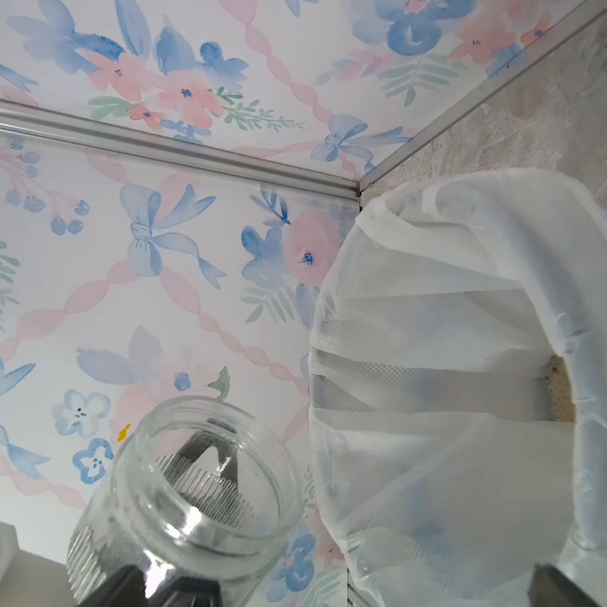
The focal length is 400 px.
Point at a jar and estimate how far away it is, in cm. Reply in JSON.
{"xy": [208, 460], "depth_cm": 17.1}
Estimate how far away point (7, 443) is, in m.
0.570
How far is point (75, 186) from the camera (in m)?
0.630
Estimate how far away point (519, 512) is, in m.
0.309
